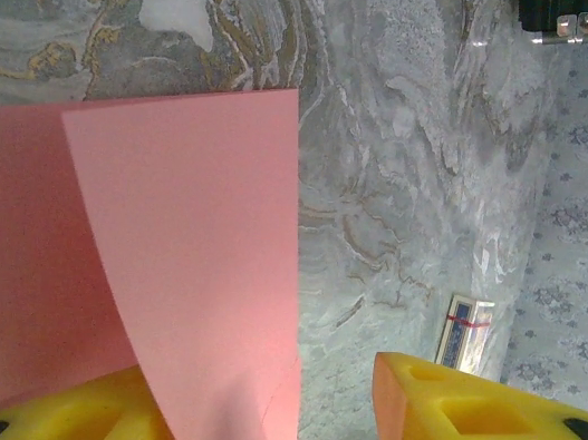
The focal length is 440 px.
- For my depth test, please say which of the point at (348, 78) and the point at (580, 54) is the farther object.
= point at (580, 54)
- Find the difference in distance from the camera, the point at (375, 150) versus the point at (416, 419). In centimeters, please. Leave out the unit.
= 12.5
- Depth estimate for the point at (70, 309), please. In centimeters, please. Leave out the unit.
= 8.9
- How far does the point at (451, 392) lie from the point of view of this shot, in centimeters? Leave out the unit.
= 7.2
- How far do you reckon the point at (70, 309) is from the point at (363, 273), in centimeters? Leave out the unit.
= 14.0
- The point at (363, 273): more than 10 centimetres from the lens or not? Return a boolean.
= True
- How far is the point at (580, 54) from the point at (348, 78), in centimeters? Leave out the unit.
= 58.0
- Between the point at (416, 419) and the point at (451, 392), what's the distance, in centimeters? Leave out the unit.
= 0.9
